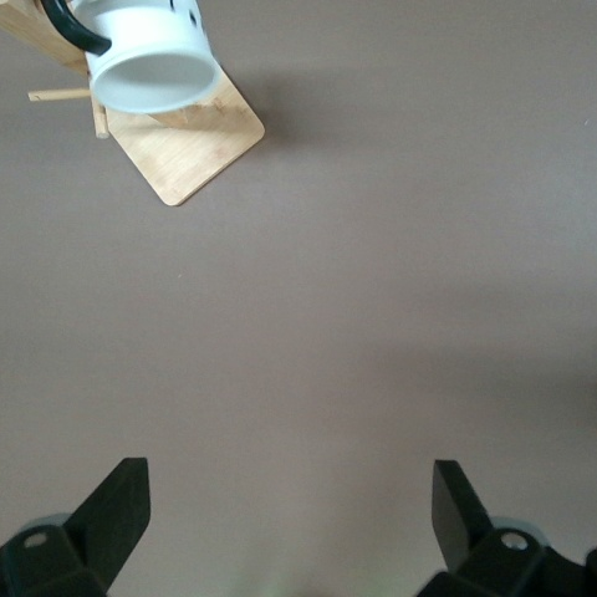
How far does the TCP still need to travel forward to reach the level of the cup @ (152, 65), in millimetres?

about 170 mm

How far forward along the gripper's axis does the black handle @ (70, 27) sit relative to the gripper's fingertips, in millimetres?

about 141 mm

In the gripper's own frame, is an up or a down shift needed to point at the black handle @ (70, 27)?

up

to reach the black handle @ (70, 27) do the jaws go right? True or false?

false

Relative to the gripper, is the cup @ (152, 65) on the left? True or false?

true

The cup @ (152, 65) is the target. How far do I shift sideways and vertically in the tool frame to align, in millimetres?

left: 101 mm, up: 206 mm

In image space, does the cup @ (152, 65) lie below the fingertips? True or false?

false

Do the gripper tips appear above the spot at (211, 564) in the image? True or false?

true

